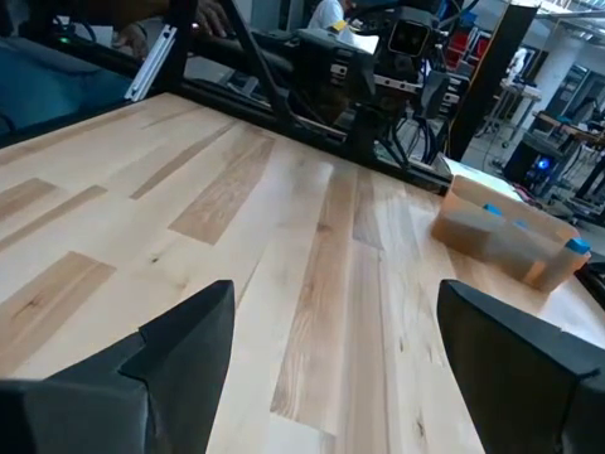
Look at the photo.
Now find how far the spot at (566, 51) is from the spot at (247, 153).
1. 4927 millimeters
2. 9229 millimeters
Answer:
1
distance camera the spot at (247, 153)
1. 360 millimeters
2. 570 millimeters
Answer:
2
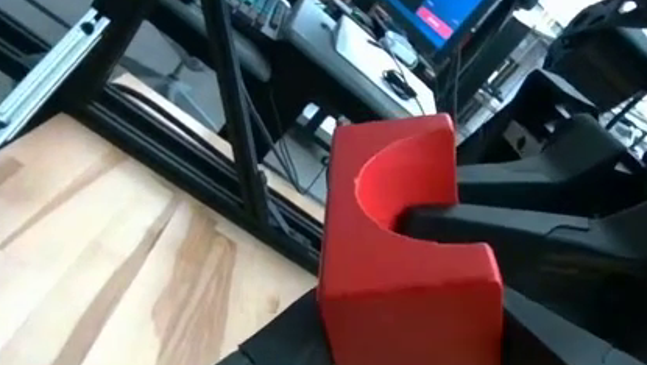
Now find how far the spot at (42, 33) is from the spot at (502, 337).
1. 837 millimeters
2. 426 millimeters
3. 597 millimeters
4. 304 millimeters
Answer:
3
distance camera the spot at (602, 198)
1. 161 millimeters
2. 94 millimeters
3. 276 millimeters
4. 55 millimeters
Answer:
1
